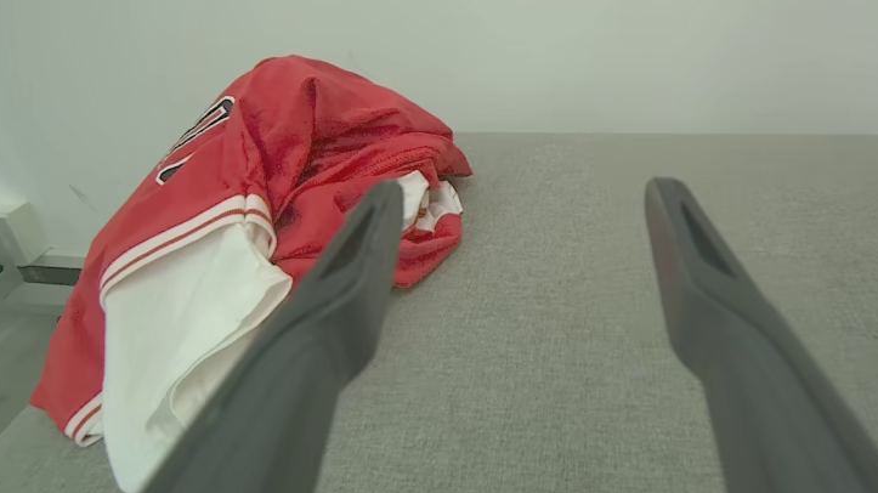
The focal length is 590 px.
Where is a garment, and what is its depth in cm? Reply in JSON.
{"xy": [221, 230], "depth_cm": 30.3}
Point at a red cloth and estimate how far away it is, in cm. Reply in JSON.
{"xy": [302, 135], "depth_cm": 32.8}
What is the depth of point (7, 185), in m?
0.874
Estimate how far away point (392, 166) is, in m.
0.347
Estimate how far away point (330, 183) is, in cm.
32.4
